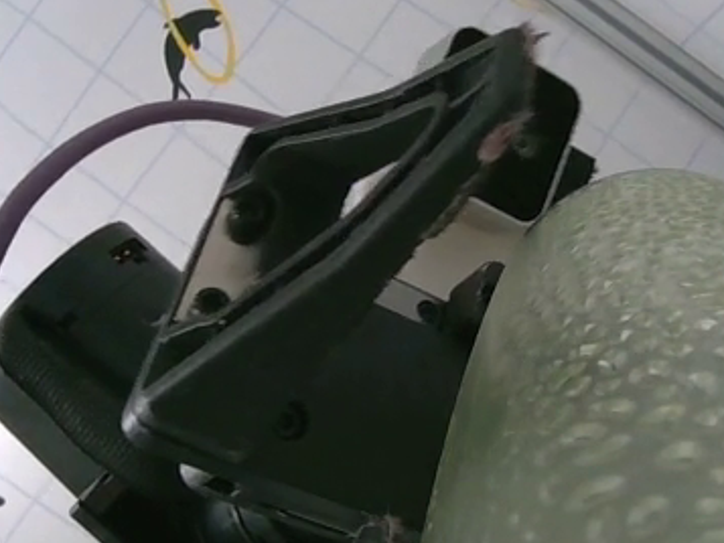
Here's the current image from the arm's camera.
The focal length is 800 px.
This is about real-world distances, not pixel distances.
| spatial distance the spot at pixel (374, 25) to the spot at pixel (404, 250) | 27.4 in |
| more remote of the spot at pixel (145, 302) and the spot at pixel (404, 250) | The spot at pixel (145, 302) |
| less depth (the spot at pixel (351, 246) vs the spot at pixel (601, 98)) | The spot at pixel (351, 246) |
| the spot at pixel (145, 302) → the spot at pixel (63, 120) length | 24.0 in |
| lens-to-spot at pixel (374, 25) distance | 30.2 in |
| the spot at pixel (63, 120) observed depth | 30.5 in |
